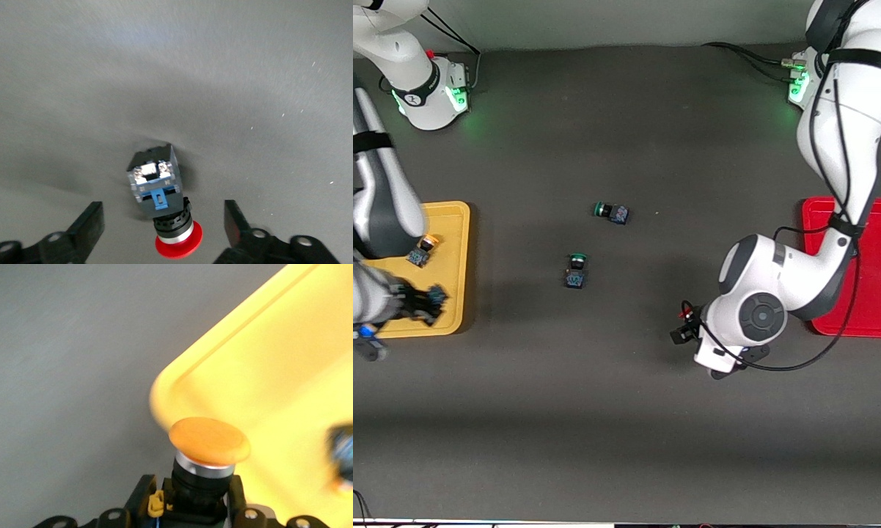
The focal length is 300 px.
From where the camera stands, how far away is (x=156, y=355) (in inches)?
10.99

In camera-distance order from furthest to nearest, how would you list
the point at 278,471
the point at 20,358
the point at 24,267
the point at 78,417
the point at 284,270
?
the point at 278,471, the point at 78,417, the point at 20,358, the point at 24,267, the point at 284,270

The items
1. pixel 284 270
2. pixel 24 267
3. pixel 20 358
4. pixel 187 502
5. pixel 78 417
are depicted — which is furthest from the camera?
pixel 78 417

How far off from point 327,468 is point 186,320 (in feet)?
0.764

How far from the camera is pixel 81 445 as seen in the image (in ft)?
1.020

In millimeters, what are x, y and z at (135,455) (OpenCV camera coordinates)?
(-43, 63, 317)

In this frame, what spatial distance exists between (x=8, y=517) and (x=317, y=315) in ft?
1.266

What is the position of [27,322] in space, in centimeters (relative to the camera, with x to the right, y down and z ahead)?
(-13.0, -6.4, 26.8)

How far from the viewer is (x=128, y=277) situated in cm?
25.5

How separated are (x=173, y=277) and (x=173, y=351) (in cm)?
6.6

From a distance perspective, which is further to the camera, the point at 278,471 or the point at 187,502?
the point at 278,471

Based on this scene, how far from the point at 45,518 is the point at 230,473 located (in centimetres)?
28.6

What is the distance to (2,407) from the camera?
294mm

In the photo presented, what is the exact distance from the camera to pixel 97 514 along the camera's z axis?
34.2 centimetres

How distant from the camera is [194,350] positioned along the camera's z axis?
9.77 inches

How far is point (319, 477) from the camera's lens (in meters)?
0.330

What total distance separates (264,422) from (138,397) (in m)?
0.132

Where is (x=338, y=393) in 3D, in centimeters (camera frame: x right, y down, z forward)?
(16.9, -0.3, 29.3)

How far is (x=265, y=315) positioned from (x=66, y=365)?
0.190 m

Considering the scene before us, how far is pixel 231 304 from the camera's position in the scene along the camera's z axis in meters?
0.263

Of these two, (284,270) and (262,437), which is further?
(262,437)

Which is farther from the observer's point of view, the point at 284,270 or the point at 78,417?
the point at 78,417

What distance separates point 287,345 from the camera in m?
0.275
